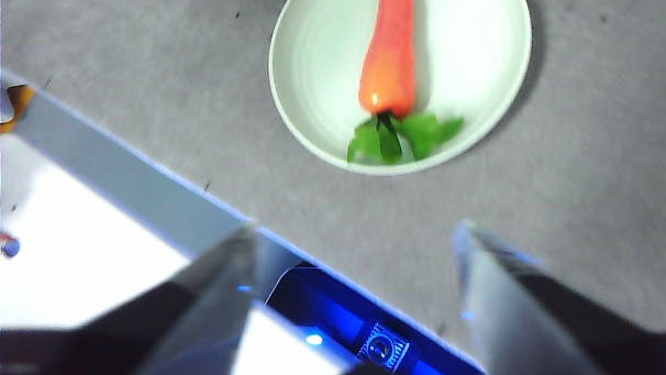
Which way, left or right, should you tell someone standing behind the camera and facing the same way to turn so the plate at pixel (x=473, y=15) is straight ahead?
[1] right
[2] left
[1]
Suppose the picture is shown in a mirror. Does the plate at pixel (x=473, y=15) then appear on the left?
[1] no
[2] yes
[2]
